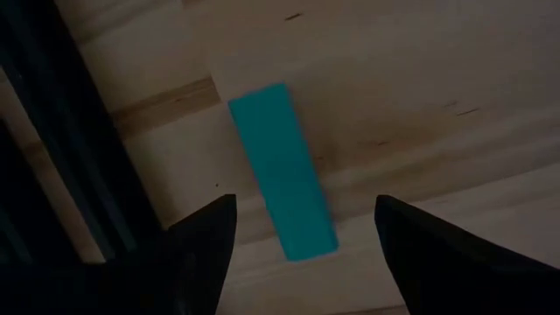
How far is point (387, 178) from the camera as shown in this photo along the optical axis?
124 mm

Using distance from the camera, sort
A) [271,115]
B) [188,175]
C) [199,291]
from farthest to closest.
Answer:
[188,175] → [271,115] → [199,291]

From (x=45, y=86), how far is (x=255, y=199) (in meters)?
0.100

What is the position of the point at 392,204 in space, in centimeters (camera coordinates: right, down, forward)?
(3.7, 1.5, 9.6)

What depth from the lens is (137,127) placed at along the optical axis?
12.8 cm

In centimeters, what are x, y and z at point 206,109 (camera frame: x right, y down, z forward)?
(-3.3, -2.2, 12.3)

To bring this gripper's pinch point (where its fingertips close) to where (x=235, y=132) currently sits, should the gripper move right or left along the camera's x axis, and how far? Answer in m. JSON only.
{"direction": "left", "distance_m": 0.030}

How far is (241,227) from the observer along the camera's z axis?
137 mm

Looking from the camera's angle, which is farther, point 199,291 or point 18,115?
point 18,115

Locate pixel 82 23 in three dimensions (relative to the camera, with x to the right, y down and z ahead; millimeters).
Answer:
(-84, -58, 119)

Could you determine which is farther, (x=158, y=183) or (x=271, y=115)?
(x=158, y=183)

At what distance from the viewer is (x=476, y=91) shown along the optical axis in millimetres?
112

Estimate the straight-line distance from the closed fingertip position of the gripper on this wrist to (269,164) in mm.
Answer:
24

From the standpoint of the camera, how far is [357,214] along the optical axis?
12.9cm

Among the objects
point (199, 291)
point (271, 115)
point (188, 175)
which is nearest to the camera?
point (199, 291)

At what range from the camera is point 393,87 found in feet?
0.375

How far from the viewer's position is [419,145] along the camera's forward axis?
11.9cm

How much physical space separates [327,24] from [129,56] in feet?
0.276

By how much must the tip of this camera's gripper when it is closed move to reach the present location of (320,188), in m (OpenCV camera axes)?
(0.007, -0.006, 0.018)

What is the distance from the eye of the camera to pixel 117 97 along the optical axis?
4.94 inches

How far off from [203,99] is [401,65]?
0.083 metres

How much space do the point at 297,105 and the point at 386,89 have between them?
3.7 cm

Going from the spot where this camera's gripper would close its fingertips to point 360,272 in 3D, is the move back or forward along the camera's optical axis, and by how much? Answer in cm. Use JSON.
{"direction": "forward", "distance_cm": 2.7}

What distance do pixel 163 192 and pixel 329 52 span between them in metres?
0.099

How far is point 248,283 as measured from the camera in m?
0.144

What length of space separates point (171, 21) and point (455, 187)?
0.457 ft
